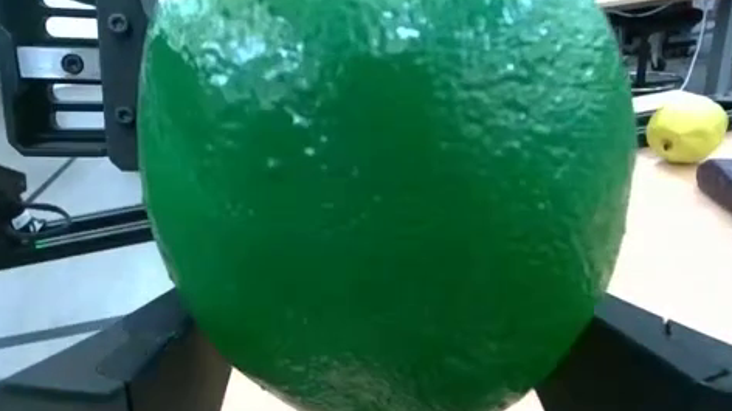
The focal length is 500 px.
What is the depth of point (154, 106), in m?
0.067
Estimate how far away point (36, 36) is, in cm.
15.3
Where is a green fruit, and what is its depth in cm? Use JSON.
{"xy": [388, 118], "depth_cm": 5.6}
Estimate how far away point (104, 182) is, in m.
3.081
